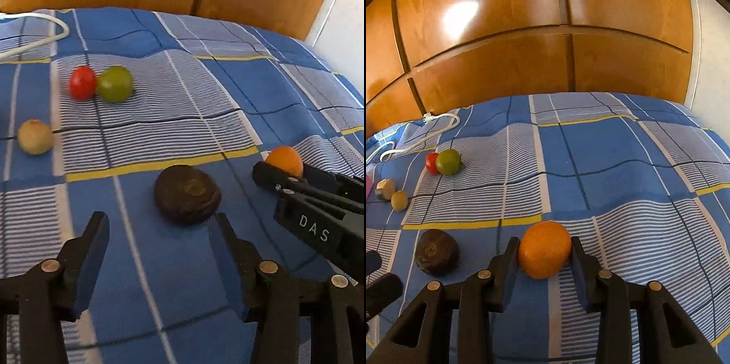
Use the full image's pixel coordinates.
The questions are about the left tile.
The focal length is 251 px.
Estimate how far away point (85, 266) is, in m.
0.077
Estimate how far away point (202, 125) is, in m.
0.225
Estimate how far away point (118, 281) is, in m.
0.126
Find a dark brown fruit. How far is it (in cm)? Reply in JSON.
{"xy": [187, 193], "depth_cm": 14.2}
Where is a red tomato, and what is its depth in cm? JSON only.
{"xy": [82, 82], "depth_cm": 20.6}
